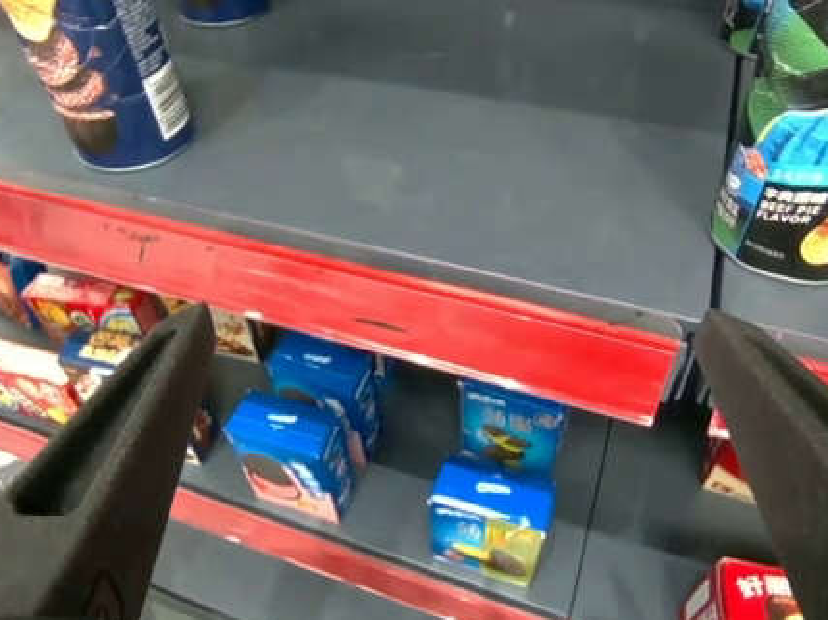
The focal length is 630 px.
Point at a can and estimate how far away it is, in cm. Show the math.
Pixel: (95, 41)
Endpoints: (51, 96), (163, 40)
Apparent span = √((163 - 51)² + (96 - 40)²) = 125 px
True span ≈ 6.1 cm
Distance = focal length · true span / apparent span = 630 · 6.1 / 125 = 30.7 cm
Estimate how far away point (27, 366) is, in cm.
64.4
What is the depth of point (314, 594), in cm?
81.4
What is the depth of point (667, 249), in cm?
27.5
